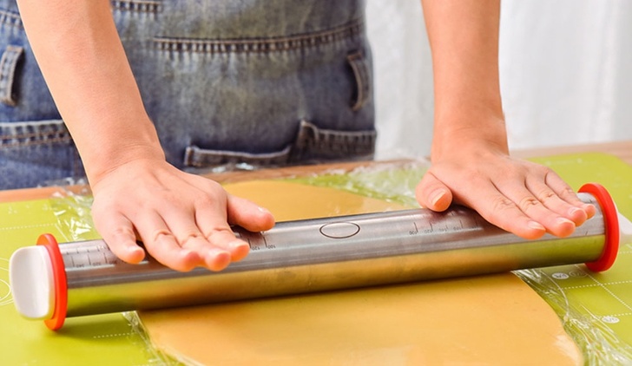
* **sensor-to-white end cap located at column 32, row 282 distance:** 84.9 cm
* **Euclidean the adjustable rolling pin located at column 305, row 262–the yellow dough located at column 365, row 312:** 5.3 cm
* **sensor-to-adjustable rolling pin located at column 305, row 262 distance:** 88.8 cm
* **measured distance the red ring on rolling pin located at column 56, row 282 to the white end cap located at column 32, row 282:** 2.1 cm
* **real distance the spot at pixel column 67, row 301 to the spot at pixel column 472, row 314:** 26.8 cm
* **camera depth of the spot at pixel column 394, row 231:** 91.3 cm
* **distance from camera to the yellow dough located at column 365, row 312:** 87.8 cm
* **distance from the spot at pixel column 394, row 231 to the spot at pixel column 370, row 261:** 2.9 cm
